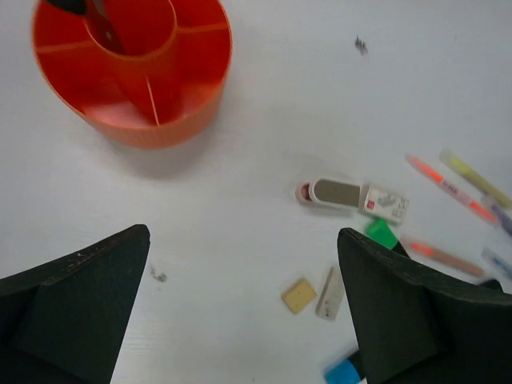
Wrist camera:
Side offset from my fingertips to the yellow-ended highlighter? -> right by 25.7 centimetres
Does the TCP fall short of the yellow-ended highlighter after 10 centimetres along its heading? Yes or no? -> yes
